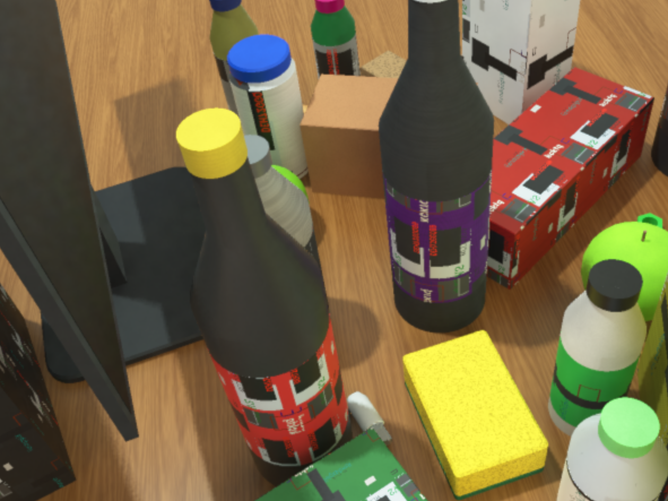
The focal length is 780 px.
Determine whether the surface at (549, 118) is located at a distance greater than 48 in from the camera. Yes or no? Answer: No
Looking at this photo, what's the depth of the jar at (269, 97)? Answer: 26.8 in
Between the jar at (269, 97) and the box at (519, 18), what's the distance? Answer: 9.2 in
Can you tell how far the bottle at (334, 34) is from the camera? Answer: 31.0 in
Camera distance of the box at (519, 18)? Answer: 27.3 in
Is the sponge at (474, 415) less than 12 in from the camera? Yes or no? Answer: No
I'm checking: the surface at (235, 307) further than 7 in from the camera? Yes or no? Answer: Yes
At what distance from the camera does the surface at (276, 477) appear? Answer: 21.4 in
